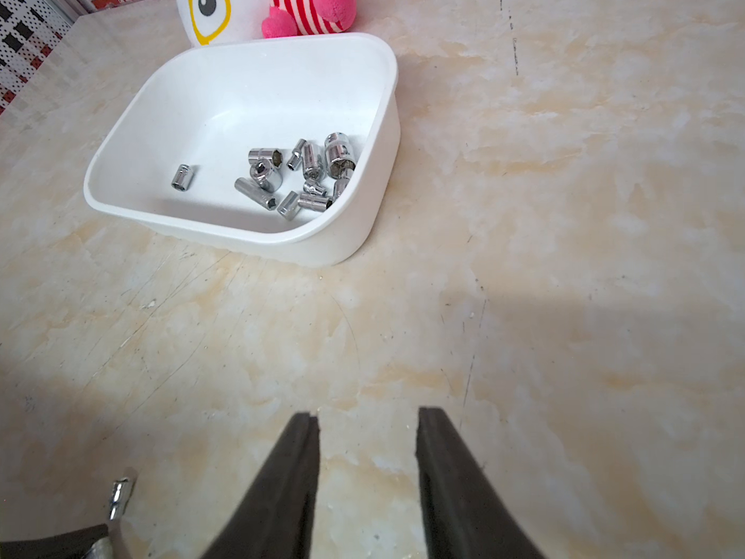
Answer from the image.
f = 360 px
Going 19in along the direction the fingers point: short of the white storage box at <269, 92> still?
no
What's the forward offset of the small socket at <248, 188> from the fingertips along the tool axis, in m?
0.230m
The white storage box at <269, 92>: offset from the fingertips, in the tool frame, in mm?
89mm left, 50mm up and 292mm forward
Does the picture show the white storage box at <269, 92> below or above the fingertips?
above
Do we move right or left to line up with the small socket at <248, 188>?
left
